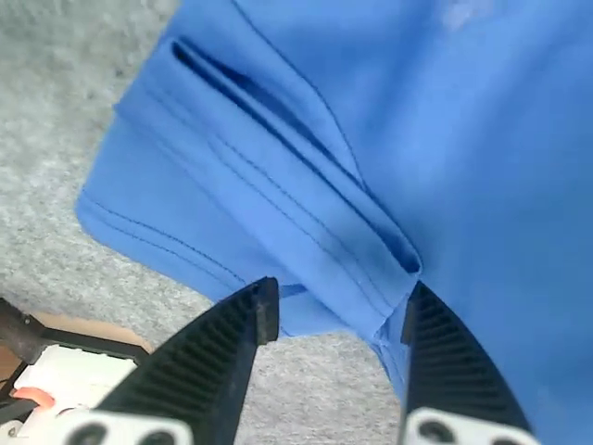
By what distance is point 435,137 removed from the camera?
124 mm

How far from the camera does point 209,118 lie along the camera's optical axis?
0.414 feet

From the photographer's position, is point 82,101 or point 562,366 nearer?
point 82,101

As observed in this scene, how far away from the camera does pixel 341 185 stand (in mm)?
137

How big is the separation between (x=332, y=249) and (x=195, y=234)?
0.058 metres

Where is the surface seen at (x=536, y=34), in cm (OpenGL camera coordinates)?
(5.7, 4.6, -10.3)

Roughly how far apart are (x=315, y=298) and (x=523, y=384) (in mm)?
108

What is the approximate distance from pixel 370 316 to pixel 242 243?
0.190 feet

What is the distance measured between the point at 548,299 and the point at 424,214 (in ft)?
0.202

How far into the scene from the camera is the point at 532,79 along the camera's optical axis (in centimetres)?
11.2

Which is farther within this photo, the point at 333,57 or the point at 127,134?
the point at 127,134

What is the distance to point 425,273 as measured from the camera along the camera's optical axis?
0.521ft

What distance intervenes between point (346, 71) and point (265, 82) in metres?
0.024

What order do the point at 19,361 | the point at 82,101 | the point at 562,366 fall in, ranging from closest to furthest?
the point at 82,101, the point at 562,366, the point at 19,361

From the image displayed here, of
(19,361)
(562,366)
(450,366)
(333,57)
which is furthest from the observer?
(19,361)

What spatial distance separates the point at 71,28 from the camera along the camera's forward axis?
0.126 metres

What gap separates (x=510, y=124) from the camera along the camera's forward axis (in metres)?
0.120

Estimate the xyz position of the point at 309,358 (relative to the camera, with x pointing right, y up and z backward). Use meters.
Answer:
(0.002, -0.068, -0.211)

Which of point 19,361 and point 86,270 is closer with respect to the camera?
point 86,270

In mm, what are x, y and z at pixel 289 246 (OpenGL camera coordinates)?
(-6, -8, -148)

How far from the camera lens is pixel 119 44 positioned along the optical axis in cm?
12.6

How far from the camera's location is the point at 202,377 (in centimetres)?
8.9
